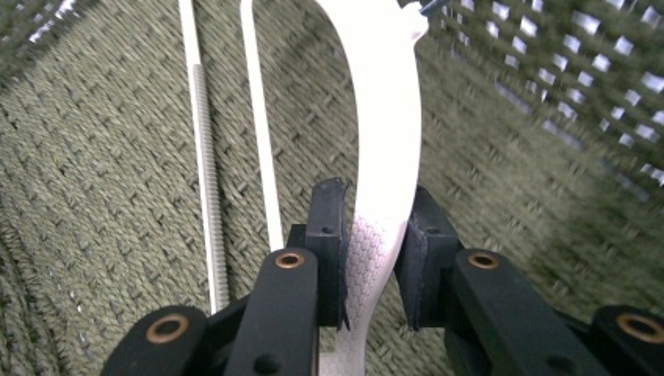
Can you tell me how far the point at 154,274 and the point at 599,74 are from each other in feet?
0.700

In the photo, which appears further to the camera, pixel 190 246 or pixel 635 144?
pixel 190 246

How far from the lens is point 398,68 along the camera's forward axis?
0.249ft

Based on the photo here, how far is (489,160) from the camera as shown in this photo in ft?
0.502

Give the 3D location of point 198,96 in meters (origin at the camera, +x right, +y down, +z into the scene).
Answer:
(-0.075, -0.051, 0.190)

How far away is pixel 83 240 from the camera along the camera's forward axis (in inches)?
7.56

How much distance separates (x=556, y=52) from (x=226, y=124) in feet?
0.509

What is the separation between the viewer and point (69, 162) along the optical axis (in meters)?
0.205

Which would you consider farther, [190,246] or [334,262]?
[190,246]

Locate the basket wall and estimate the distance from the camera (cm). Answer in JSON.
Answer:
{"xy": [564, 94], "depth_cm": 13.7}

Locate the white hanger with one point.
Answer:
(384, 157)

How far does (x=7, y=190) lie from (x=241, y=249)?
16.8 centimetres

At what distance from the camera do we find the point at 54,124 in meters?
0.214

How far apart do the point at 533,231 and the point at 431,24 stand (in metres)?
0.109

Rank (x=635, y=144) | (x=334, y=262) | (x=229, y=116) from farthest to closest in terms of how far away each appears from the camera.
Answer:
(x=229, y=116) > (x=635, y=144) > (x=334, y=262)

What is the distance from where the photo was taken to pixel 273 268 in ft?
0.227

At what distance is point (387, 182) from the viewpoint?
8.0 cm

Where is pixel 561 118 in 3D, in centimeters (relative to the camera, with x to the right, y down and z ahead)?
(10.0, -3.0, 14.7)

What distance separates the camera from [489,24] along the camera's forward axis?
13.8cm
